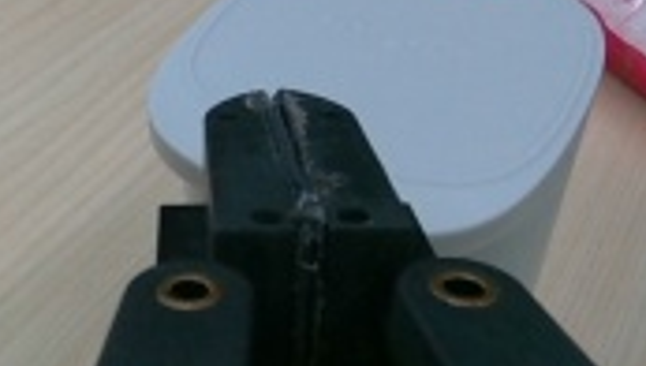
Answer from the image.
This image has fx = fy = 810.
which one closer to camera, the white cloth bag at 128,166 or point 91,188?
not found
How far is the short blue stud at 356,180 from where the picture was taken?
not in this picture
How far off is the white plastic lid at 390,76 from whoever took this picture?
5.6 inches
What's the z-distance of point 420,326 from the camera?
2.8 inches
